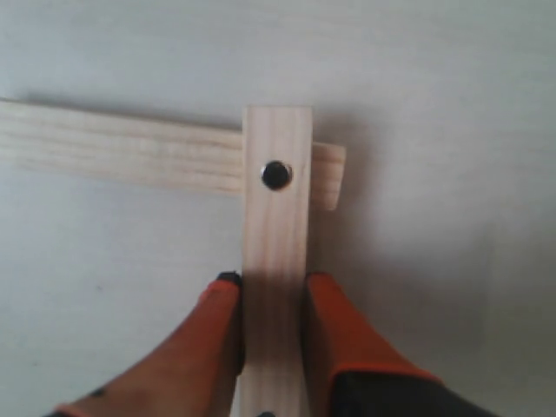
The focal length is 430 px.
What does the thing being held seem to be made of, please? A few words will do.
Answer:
Light-coloured wood
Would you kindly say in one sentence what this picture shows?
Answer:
A gripper with reddish-orange and black fingers holds a pale wooden strip with a dark round hole near its end, crossing over another wooden strip above a greyish surface.
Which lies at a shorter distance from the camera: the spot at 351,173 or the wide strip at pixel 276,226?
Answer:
the wide strip at pixel 276,226
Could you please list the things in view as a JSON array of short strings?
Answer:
["upright wooden strip with a dark round hole", "wooden strip lying crosswise", "reddish-orange and black gripper fingers", "pale grey surface"]
